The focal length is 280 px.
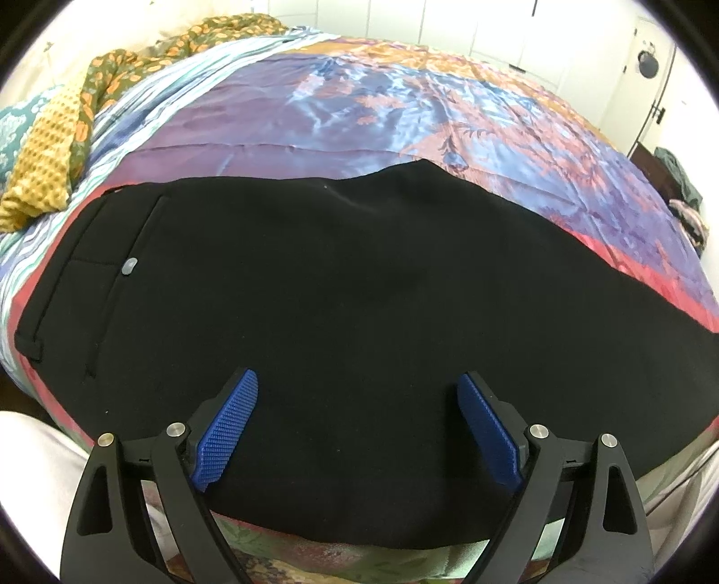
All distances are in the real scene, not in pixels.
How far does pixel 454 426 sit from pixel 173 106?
0.597 meters

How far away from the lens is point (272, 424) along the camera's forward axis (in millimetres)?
102

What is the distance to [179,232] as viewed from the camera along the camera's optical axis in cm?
14.0

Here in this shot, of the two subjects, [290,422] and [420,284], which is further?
[420,284]

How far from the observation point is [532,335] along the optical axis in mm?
132

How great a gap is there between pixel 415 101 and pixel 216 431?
47.6 centimetres

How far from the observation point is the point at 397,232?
0.168m

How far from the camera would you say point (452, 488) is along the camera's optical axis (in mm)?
91

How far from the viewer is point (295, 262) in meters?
0.148

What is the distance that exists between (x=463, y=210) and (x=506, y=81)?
964mm

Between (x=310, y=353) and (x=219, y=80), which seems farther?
(x=219, y=80)

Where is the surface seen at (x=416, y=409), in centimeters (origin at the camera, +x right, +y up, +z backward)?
(2.6, -4.8, -11.0)

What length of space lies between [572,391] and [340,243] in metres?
0.162

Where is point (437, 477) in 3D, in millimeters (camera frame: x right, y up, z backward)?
(34, -75, -94)

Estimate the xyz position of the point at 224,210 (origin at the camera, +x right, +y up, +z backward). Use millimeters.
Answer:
(-81, 54, -152)

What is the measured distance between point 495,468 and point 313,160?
0.268 m

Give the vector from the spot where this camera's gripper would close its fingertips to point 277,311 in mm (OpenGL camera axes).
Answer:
(-37, 28, 0)

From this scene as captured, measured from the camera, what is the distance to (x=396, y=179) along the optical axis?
19.2 centimetres

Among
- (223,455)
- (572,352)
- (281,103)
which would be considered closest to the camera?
(223,455)

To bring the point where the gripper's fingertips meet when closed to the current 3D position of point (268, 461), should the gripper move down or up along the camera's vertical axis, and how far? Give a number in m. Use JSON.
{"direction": "down", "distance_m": 0.031}

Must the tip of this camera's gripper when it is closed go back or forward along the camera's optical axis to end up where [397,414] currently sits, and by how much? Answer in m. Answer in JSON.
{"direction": "back", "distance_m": 0.022}

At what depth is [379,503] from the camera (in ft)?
0.285

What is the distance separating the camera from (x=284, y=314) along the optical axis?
13.0cm

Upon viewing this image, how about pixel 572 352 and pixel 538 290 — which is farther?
pixel 538 290

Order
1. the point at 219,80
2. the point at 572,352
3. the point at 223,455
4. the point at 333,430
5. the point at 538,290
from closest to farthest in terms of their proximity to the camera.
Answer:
the point at 223,455
the point at 333,430
the point at 572,352
the point at 538,290
the point at 219,80

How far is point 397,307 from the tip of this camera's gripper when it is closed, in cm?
3.7

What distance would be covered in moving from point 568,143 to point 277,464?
0.664 meters
